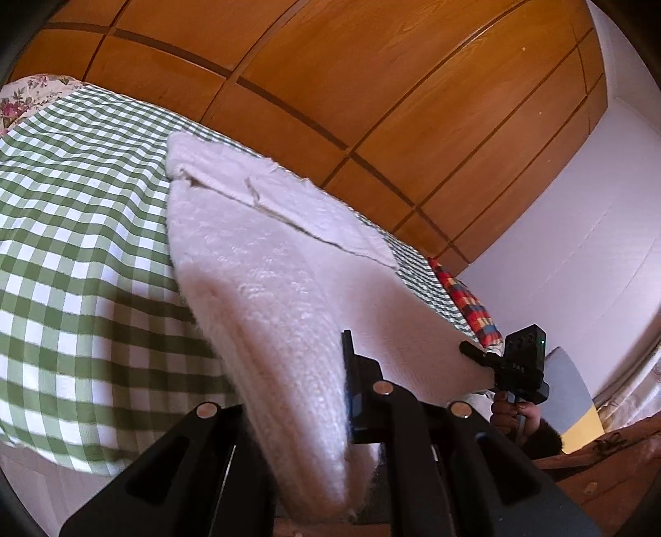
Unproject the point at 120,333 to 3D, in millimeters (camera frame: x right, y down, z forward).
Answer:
(-141, 40, 128)

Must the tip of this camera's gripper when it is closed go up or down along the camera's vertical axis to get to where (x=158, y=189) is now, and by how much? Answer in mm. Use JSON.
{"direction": "up", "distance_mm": 140}

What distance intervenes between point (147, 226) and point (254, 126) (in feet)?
1.524

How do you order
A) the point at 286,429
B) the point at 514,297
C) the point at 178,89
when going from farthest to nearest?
1. the point at 514,297
2. the point at 178,89
3. the point at 286,429

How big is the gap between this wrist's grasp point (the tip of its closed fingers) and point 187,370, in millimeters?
109

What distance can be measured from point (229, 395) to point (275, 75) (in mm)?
631

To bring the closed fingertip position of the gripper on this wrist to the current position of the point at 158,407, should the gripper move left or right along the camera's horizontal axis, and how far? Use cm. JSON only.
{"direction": "left", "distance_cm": 11.0}

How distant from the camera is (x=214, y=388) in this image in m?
0.159

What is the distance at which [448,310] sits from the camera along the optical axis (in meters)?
0.787

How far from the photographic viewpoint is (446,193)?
0.923 metres

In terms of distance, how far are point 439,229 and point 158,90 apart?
1.176 meters

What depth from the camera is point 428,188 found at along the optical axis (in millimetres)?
874

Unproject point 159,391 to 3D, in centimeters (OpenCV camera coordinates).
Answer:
(-11.1, 7.7, 12.9)

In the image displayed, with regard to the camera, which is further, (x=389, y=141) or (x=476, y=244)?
(x=476, y=244)

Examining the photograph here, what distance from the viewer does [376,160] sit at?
0.725m

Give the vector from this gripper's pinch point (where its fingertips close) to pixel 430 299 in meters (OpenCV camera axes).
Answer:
(0.298, 0.035, 0.573)

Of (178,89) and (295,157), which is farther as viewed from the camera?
(295,157)

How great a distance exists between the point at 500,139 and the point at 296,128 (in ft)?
2.700

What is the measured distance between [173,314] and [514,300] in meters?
1.639

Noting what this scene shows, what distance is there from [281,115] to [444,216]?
0.805m

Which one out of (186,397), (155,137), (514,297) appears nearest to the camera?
(186,397)

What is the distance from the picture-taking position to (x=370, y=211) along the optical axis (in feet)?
2.899

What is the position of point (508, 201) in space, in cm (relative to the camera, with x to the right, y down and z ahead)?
(98.4, -40.3, 109.4)

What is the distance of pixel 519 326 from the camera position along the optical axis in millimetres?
1186

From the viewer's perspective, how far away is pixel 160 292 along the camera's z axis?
177 millimetres

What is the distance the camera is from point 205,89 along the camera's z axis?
0.419 metres

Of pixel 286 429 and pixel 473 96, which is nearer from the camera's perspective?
pixel 286 429
